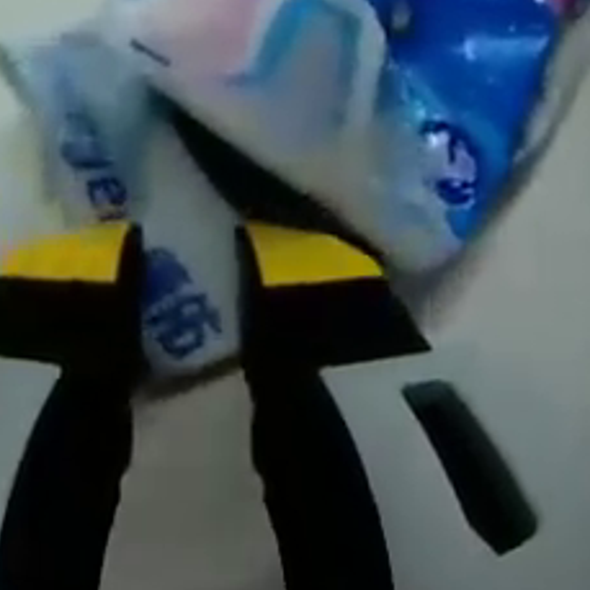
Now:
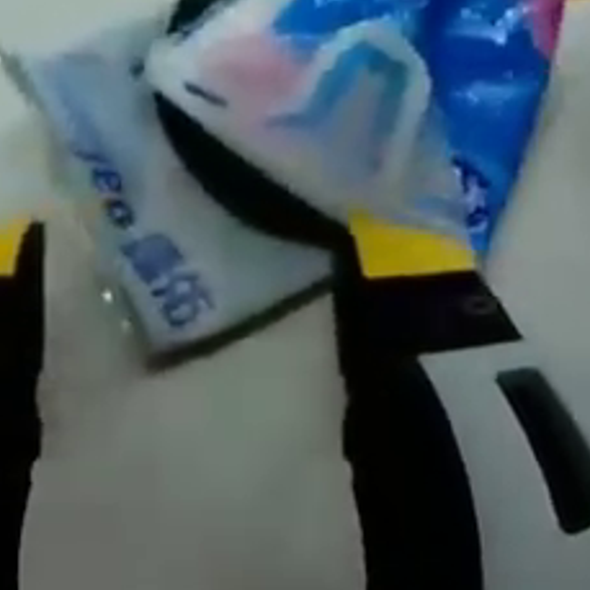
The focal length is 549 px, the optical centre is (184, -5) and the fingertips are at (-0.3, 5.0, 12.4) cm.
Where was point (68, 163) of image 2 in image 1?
[58, 160]
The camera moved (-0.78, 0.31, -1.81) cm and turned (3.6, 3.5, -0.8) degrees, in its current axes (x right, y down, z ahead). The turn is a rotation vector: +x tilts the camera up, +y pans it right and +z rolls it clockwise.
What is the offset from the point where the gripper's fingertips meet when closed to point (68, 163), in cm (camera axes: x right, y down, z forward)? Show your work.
In image 1: (58, 160)
Lens distortion: small
With the camera's turn undone = (58, 160) rotated by (-3.6, -3.5, 0.8) degrees = (16, 199)
Disparity in x = 16 - 68 = -52 px
Pixels from centre = 16 - 184 = -168 px
Depth = (focal length · move right - pixels from centre · move ahead) / disparity = (549 · (-0.78) - (-168) · (-1.81)) / (-52) = (-428.22 - 304.08) / (-52) = -732.3 / (-52) = 14.1 cm
Right of the camera ≈ -3.1 cm
Down from the camera ≈ 4.5 cm
Offset = (right, down, depth) - fingertips = (-3.1, 4.5, 14.1) - (-0.3, 5.0, 12.4) = (-2.8, -0.5, 1.7) cm
Between the fingers? no
